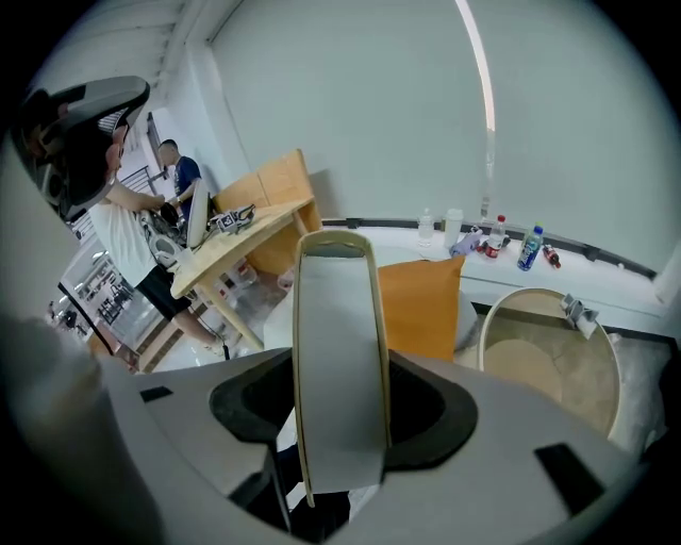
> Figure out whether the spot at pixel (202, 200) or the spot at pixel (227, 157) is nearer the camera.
It looks like the spot at pixel (202, 200) is nearer.
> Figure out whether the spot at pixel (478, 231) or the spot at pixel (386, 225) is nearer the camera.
It looks like the spot at pixel (478, 231) is nearer.
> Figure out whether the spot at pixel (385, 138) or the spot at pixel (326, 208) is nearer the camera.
It looks like the spot at pixel (385, 138) is nearer.
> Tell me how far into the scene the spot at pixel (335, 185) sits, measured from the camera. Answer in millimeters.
That's 965mm.
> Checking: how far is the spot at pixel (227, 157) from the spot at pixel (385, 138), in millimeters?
It comes to 1265mm.
